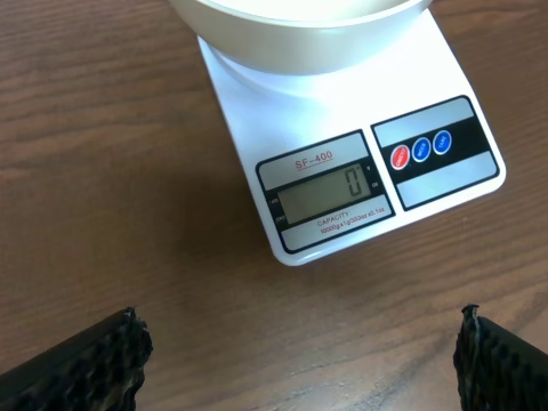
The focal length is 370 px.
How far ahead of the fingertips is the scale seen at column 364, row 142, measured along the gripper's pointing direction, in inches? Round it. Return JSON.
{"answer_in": 6}

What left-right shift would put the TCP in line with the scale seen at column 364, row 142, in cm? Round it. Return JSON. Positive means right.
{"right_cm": 4}

